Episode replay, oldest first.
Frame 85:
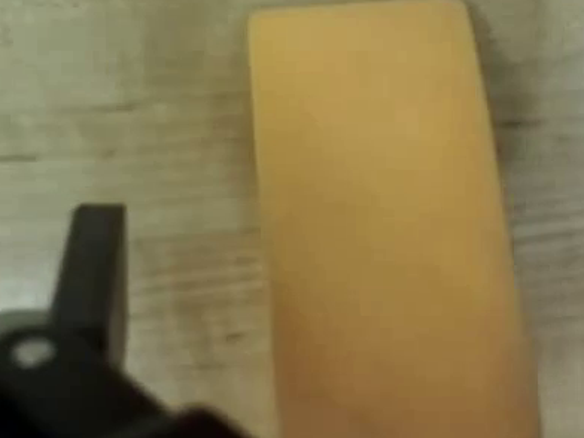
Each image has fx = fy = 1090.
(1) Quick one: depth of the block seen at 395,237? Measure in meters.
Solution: 0.163 m
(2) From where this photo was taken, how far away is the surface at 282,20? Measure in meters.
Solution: 0.184 m
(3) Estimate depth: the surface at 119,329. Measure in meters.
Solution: 0.134 m
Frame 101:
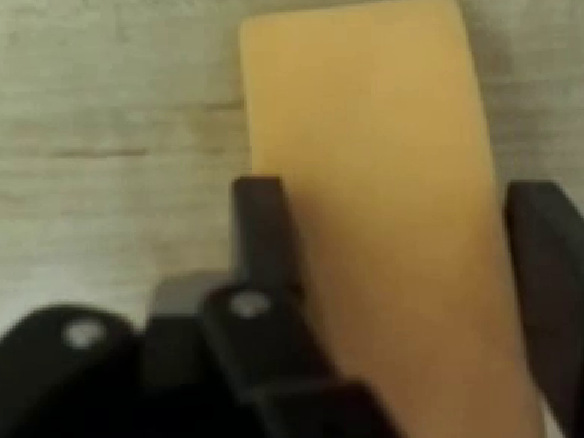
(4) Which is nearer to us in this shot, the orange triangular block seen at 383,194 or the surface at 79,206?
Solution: The orange triangular block seen at 383,194
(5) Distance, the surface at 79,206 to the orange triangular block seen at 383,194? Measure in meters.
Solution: 0.066 m
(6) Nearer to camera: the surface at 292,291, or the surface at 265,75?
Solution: The surface at 292,291
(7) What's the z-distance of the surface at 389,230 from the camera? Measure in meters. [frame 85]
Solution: 0.163 m
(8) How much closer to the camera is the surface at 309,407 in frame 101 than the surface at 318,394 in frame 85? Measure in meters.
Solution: 0.054 m
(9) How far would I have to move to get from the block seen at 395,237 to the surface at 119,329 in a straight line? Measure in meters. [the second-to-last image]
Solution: 0.048 m
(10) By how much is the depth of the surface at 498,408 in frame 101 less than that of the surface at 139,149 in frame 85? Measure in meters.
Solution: 0.039 m
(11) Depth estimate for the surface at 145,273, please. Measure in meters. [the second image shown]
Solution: 0.212 m
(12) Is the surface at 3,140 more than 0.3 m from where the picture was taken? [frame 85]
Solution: No
